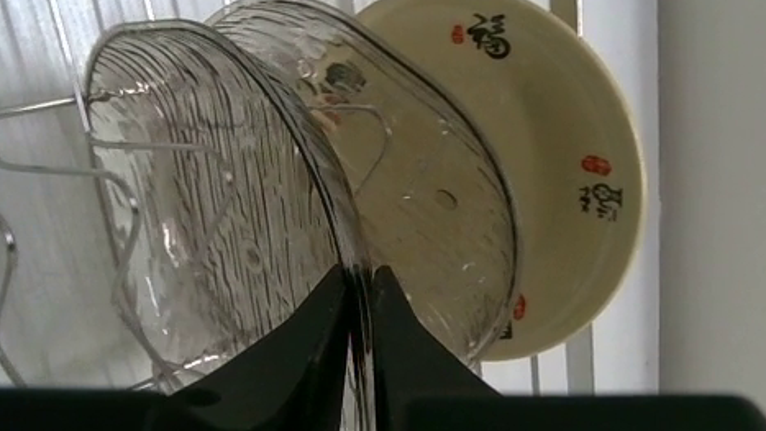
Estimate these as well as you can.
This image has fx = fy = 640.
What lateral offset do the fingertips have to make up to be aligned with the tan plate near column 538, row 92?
Right by 6.1 centimeters
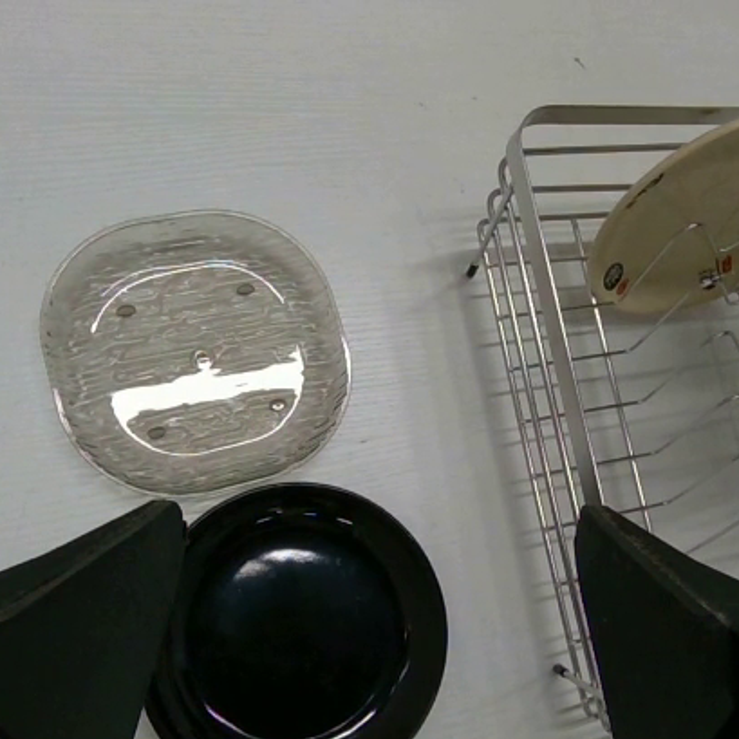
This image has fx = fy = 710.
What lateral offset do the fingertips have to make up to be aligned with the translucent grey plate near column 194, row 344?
Left by 10.4 centimeters
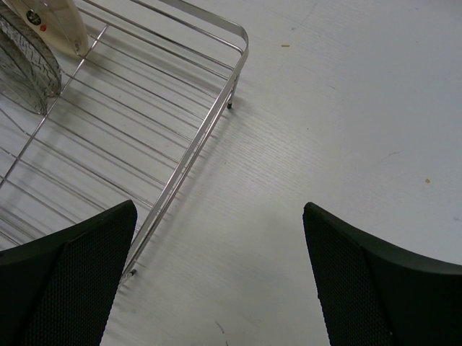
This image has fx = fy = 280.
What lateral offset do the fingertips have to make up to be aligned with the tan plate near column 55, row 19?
Left by 21.2 centimeters
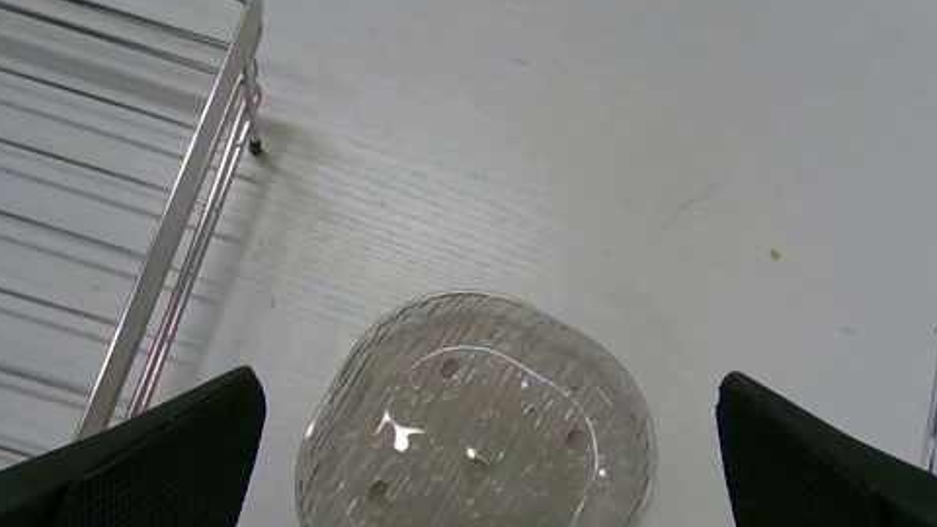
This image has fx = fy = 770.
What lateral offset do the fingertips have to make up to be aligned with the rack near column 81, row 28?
Left by 20.4 centimeters
